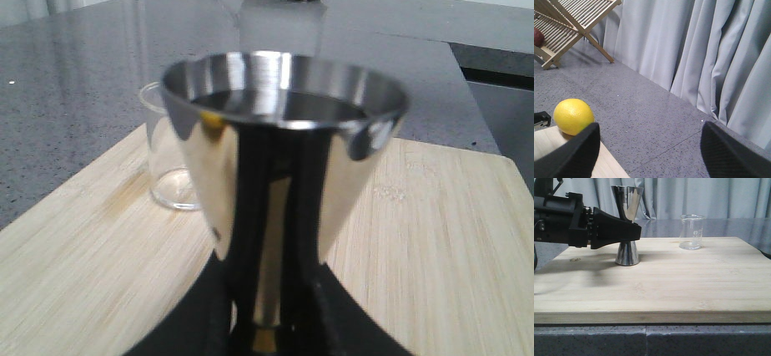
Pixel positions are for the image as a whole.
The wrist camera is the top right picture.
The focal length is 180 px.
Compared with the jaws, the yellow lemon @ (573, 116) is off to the left.
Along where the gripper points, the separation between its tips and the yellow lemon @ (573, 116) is 19 centimeters.
